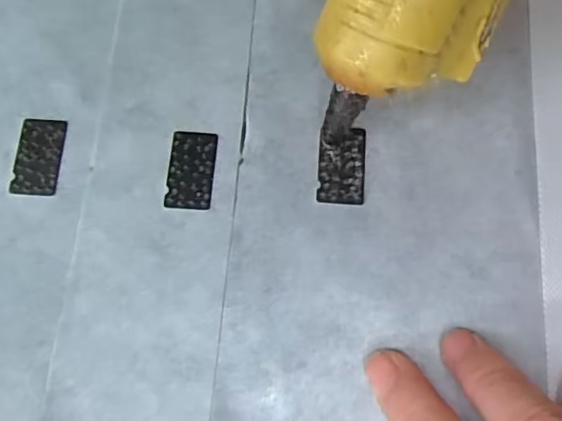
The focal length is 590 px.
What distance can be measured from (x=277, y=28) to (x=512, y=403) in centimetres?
15.1

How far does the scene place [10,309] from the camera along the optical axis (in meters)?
0.194

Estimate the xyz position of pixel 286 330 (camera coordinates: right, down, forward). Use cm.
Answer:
(0.2, 3.8, 19.0)

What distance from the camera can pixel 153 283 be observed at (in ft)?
0.643

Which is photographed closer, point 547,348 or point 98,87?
point 547,348

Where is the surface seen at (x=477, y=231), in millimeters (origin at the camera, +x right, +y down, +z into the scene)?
(66, 7, 197)

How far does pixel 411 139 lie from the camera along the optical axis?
0.684 ft

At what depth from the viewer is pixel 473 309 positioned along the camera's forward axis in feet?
0.624

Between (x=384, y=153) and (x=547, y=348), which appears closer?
(x=547, y=348)

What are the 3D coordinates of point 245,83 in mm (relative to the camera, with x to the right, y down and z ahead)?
(-13, -47, 218)

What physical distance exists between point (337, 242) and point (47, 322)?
3.87 inches

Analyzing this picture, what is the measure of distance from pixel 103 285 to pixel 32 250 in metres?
0.029

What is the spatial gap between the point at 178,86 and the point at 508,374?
147 mm

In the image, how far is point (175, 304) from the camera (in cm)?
19.4

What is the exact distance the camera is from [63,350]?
188 mm

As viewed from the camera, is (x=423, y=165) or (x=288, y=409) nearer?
(x=288, y=409)

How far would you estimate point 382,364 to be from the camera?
0.179 m

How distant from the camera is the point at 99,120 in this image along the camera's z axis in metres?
0.215

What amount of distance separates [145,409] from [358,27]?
132 mm

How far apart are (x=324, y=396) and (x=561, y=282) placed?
8.6 centimetres

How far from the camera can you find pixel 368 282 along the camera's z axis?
19.3 cm
